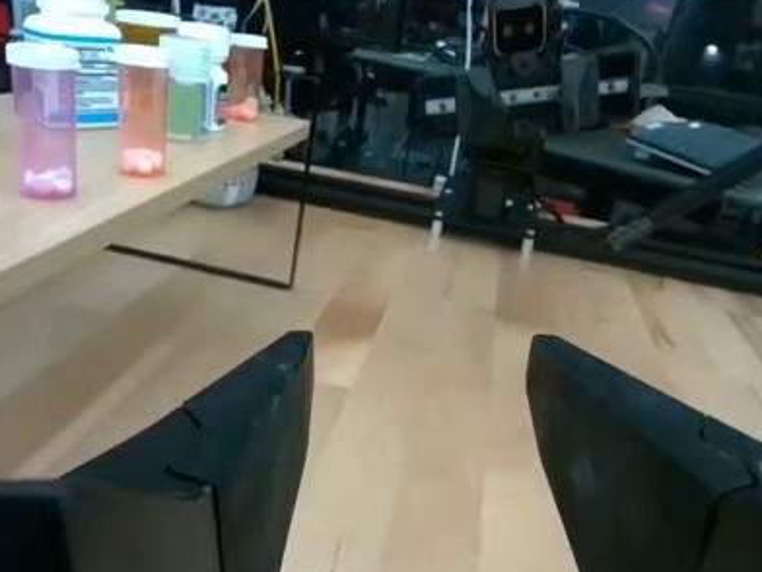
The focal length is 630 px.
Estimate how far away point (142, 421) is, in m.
0.39
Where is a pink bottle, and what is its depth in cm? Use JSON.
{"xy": [43, 63], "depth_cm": 27.4}
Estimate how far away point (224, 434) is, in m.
0.07
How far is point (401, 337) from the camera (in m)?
0.53
